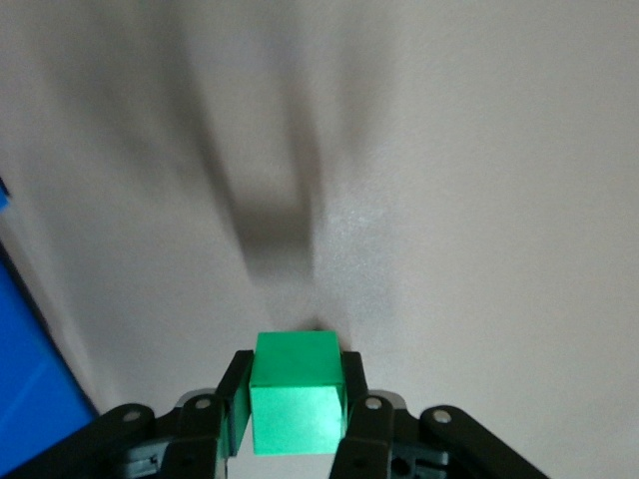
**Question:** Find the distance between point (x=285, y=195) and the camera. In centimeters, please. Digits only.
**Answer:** 18.1

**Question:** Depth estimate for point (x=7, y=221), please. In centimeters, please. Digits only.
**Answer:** 18.1

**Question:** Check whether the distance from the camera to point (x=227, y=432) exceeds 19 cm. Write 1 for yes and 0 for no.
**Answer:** 0

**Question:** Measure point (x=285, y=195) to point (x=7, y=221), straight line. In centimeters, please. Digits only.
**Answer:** 13.2

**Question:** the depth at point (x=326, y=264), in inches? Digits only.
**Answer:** 8.0

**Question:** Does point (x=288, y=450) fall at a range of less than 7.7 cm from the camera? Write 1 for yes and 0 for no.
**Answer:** 0

